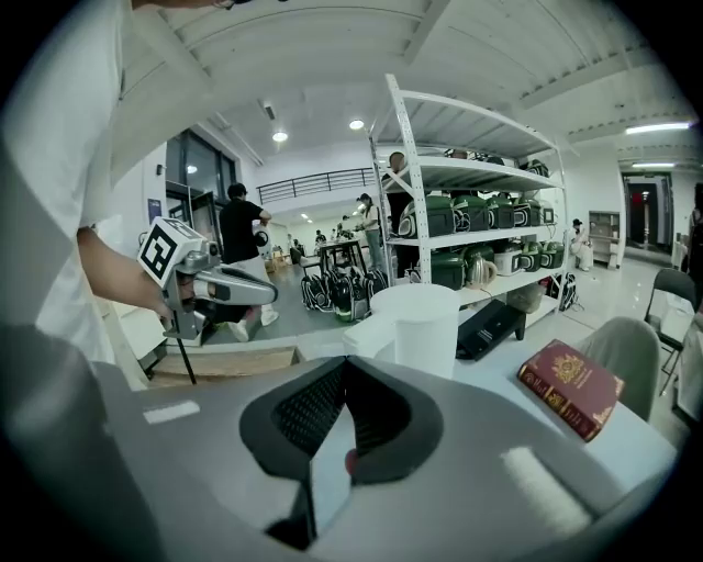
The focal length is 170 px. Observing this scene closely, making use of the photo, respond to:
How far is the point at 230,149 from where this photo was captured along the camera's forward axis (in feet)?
13.113

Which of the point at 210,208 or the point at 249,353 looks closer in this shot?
the point at 249,353

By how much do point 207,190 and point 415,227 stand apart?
5611 millimetres

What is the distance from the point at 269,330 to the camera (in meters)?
1.697

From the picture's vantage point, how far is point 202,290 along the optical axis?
174 mm

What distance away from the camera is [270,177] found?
238.23 inches

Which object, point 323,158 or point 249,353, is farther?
point 323,158

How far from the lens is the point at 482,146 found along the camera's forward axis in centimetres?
111.7

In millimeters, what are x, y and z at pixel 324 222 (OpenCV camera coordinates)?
(-1023, -2322, 6914)

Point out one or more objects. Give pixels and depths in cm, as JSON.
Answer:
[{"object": "kettle", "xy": [424, 322], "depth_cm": 18.2}]

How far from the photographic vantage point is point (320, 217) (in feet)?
22.491

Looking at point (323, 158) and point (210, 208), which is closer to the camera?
point (210, 208)

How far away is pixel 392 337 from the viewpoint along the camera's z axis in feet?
0.629

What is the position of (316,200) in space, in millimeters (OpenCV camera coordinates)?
(-1298, -3136, 6455)

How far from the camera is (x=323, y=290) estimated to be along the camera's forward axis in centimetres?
201.7

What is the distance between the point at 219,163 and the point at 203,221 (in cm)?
275.5

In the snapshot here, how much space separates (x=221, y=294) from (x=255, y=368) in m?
1.452

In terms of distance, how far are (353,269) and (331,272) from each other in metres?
0.289
